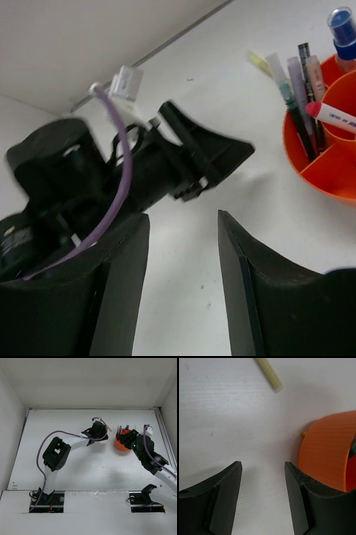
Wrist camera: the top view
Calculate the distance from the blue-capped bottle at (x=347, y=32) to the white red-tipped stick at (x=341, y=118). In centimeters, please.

6 centimeters

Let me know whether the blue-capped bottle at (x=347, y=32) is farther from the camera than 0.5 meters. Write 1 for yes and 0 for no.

0

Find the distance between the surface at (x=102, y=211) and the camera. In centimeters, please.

27 centimeters

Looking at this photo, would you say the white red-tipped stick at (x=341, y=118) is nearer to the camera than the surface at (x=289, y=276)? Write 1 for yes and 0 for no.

0

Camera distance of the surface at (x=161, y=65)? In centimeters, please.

63 centimeters

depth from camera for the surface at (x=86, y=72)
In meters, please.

0.76 meters

